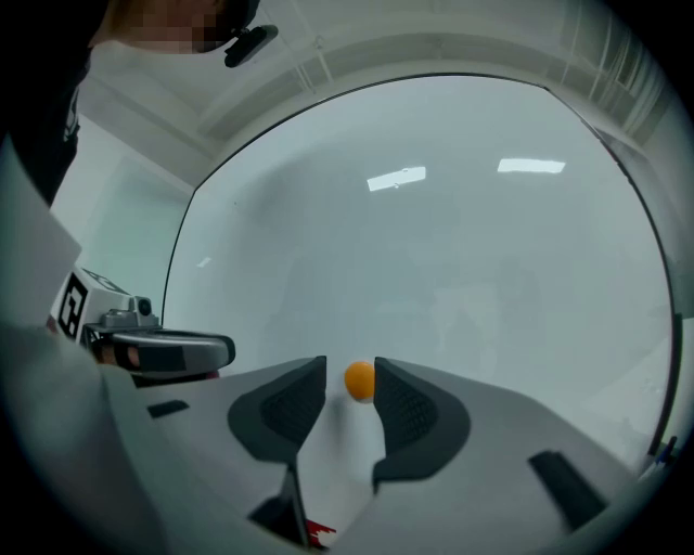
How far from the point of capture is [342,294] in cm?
16.2

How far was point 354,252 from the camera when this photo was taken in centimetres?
16.7

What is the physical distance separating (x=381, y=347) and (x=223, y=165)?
0.66 meters

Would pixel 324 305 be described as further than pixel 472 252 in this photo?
Yes

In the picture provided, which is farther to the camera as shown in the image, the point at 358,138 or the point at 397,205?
the point at 358,138

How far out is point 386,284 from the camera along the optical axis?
0.488 ft

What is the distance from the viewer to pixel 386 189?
0.17m

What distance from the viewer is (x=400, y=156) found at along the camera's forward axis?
17.2cm

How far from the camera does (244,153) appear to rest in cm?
34.7

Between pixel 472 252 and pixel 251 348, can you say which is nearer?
pixel 472 252

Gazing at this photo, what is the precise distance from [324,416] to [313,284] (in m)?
0.15

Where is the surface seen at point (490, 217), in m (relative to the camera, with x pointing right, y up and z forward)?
(0.139, 0.058, 0.124)

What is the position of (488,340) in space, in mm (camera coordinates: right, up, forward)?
(118, -54, 108)

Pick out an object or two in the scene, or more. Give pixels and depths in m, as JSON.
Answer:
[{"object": "whiteboard", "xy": [455, 237], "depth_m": 0.134}]

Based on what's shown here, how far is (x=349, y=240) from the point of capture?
0.562 ft

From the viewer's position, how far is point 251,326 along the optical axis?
0.645 feet

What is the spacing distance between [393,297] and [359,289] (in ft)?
0.11

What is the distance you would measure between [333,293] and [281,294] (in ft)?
0.23
